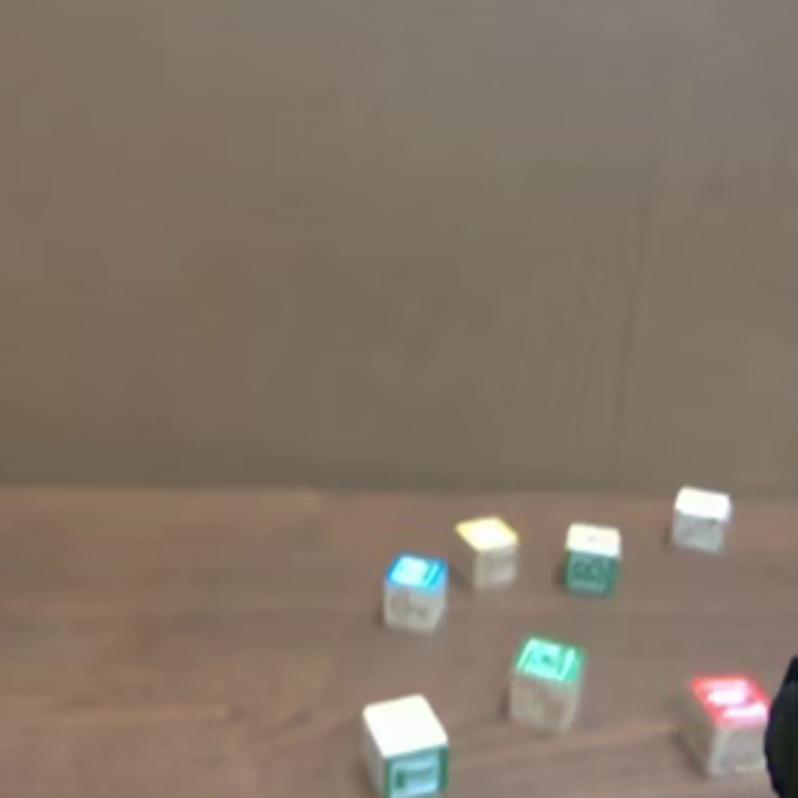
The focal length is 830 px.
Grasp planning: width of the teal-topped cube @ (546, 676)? 3.2 cm.
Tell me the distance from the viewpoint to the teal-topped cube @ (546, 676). 39.9 cm.
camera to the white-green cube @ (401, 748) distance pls 35.9 cm.
